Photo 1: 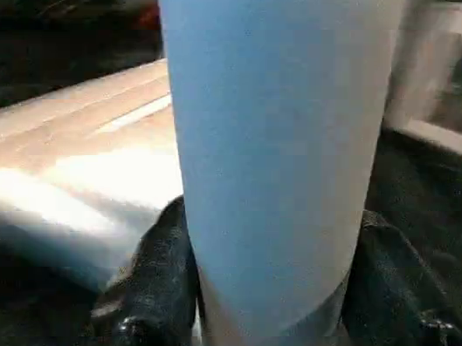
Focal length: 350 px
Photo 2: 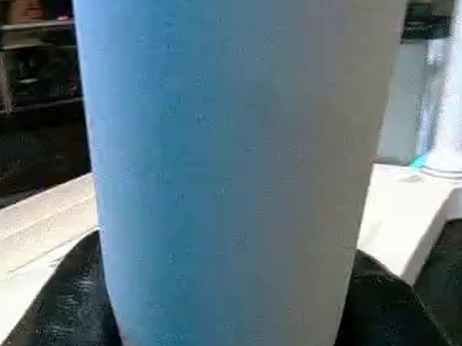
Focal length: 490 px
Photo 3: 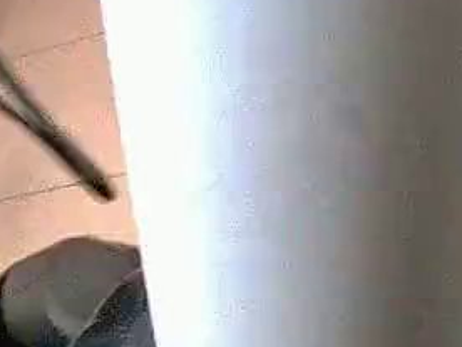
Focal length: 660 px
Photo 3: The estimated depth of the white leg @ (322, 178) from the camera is five centimetres.
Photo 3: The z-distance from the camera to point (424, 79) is five centimetres.
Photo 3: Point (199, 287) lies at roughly six centimetres from the camera.
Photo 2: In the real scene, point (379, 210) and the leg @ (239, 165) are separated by forty-five centimetres, point to point.
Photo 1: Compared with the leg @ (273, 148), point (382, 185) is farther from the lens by thirty-five centimetres.
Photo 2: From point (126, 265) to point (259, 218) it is two centimetres.
